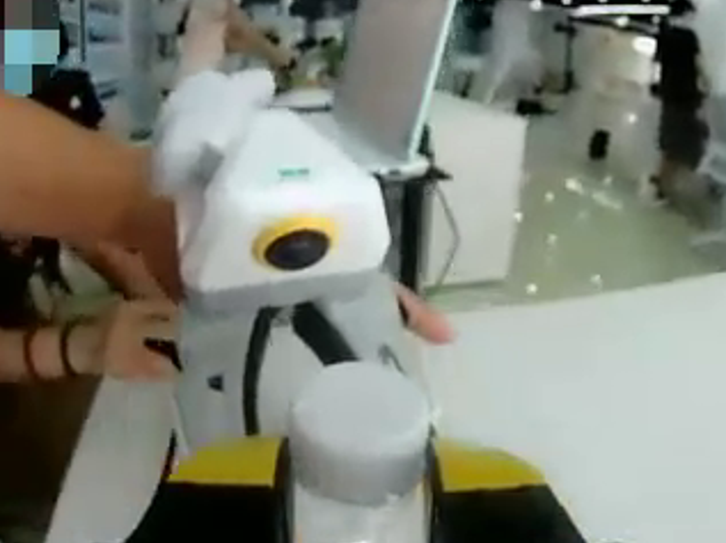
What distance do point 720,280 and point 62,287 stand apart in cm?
97.8

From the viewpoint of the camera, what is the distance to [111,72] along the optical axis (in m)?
3.188

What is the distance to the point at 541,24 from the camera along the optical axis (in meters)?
4.266

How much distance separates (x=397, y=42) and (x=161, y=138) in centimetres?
49.0

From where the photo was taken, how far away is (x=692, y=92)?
2667 mm

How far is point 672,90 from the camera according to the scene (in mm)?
2806

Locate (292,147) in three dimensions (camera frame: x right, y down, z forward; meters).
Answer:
(-0.023, -0.039, 0.151)

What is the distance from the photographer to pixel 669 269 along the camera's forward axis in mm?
2243

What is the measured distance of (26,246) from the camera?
55.4 centimetres

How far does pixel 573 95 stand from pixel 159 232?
5.062m

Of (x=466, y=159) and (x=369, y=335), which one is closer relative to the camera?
(x=369, y=335)

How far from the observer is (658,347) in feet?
1.466

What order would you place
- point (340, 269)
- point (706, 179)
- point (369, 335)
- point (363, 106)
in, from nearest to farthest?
1. point (340, 269)
2. point (369, 335)
3. point (363, 106)
4. point (706, 179)

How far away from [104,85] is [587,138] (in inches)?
172.33

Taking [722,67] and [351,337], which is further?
[722,67]

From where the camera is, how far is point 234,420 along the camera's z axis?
0.553ft

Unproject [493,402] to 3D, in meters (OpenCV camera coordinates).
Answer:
(0.109, 0.111, 0.390)

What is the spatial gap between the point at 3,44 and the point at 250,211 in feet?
1.746

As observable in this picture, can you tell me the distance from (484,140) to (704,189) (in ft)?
6.432

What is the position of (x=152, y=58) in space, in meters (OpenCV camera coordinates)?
(-2.034, -2.016, 4.044)

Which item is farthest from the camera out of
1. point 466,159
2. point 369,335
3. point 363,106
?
point 466,159

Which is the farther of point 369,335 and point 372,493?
point 369,335

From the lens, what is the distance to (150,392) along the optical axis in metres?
0.383
